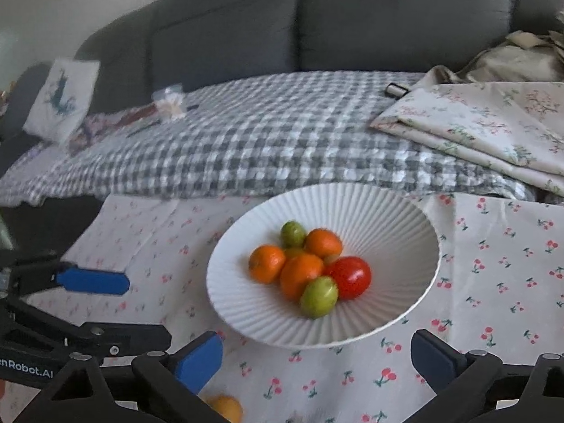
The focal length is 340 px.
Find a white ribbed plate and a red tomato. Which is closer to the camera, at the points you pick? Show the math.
White ribbed plate: pixel (389, 218), depth ≈ 33.0 cm
Red tomato: pixel (349, 277), depth ≈ 26.8 cm
Depths: 26.8 < 33.0
Answer: red tomato
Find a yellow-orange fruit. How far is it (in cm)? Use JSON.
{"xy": [227, 407], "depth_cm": 21.8}
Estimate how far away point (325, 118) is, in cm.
48.6
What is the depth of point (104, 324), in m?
0.155
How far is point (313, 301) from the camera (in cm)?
25.3
